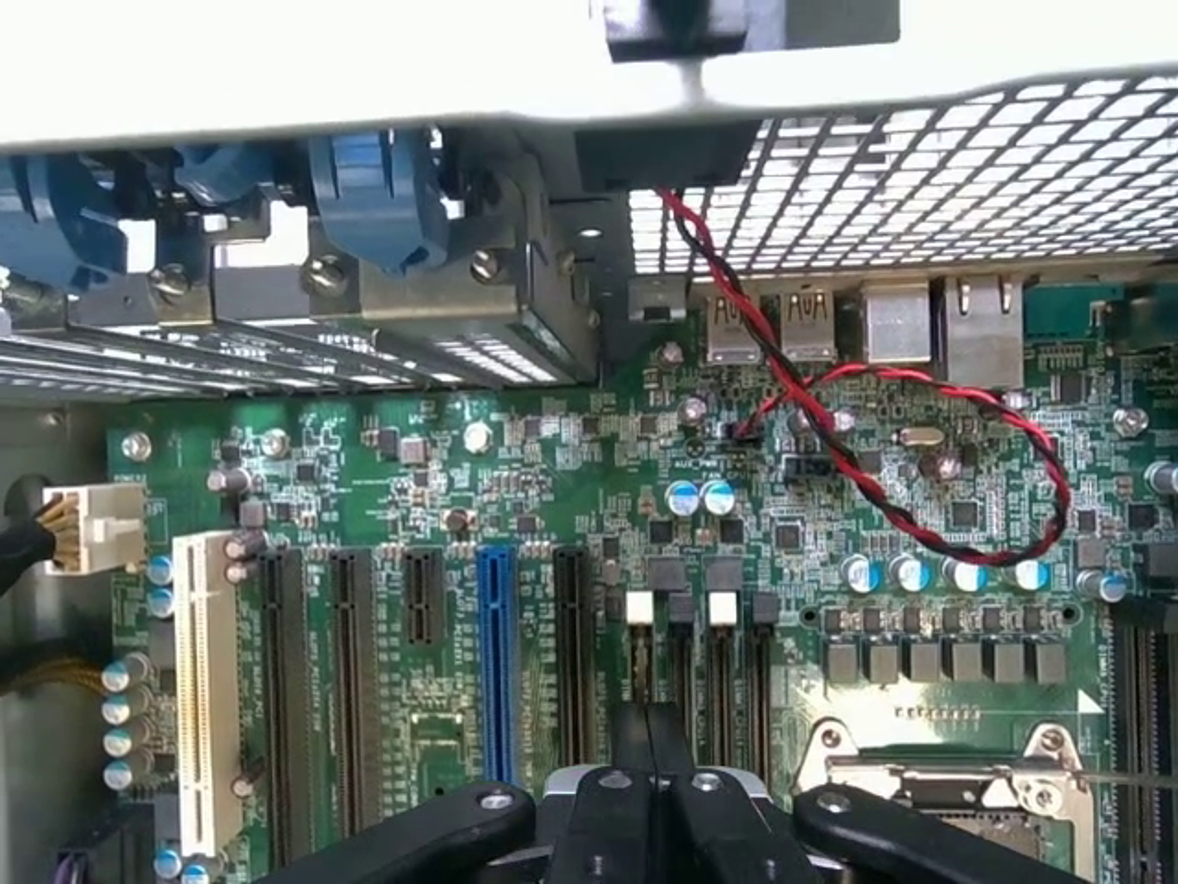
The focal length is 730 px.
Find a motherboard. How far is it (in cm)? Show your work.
Position in the image: (398, 599)
Edge pixels: (115, 599), (1122, 597)
Apparent size = √((1122 − 115)² + (599 − 597)²) = 1007 px
Actual size ≈ 27.3 cm
Depth = focal length × actual size ÷ apparent size = 730 × 27.3 ÷ 1007 = 19.8 cm
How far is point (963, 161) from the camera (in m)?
0.097
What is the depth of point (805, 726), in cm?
19.4
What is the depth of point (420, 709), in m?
0.203
